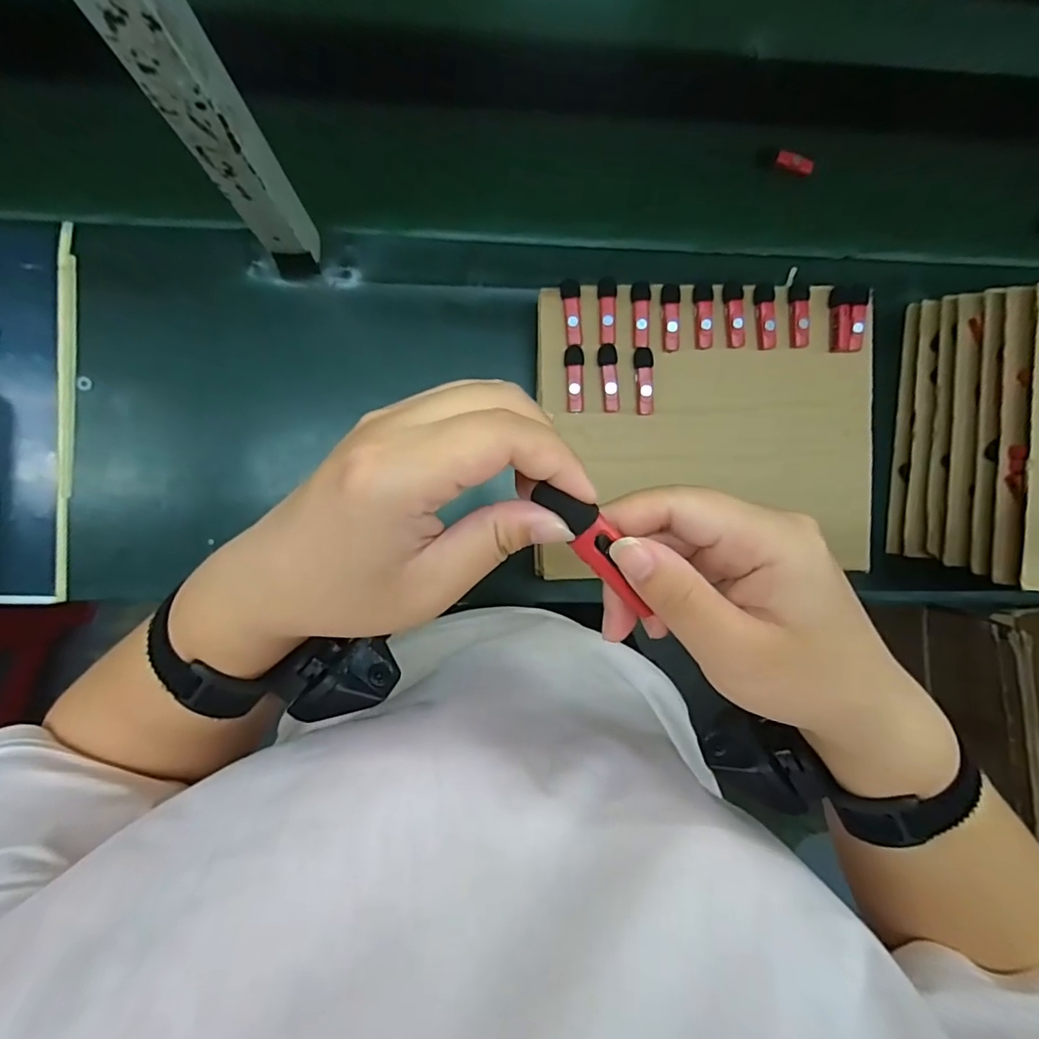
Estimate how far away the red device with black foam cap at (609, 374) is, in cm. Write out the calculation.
Edge pixels: (606, 343), (609, 412)
Real size ≈ 6.9 cm
Size in pixels = √((609 - 606)² + (412 - 343)²) = 69 px
Focal length ≈ 540 px
Distance = focal length · real size / size in pixels = 540 · 6.9 / 69 = 54.0 cm
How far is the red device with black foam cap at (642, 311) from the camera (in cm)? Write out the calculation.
Edge pixels: (640, 282), (640, 347)
Real size ≈ 6.6 cm
Size in pixels = 347 - 282 = 65 px
Distance = focal length · real size / size in pixels = 540 · 6.6 / 65 = 54.8 cm
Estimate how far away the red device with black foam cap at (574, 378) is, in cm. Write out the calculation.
Edge pixels: (574, 344), (574, 412)
Real size ≈ 6.8 cm
Size in pixels = 412 - 344 = 68 px
Distance = focal length · real size / size in pixels = 540 · 6.8 / 68 = 54.0 cm
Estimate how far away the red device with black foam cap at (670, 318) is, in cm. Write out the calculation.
Edge pixels: (670, 284), (670, 352)
Real size ≈ 6.9 cm
Size in pixels = 352 - 284 = 68 px
Distance = focal length · real size / size in pixels = 540 · 6.9 / 68 = 54.8 cm
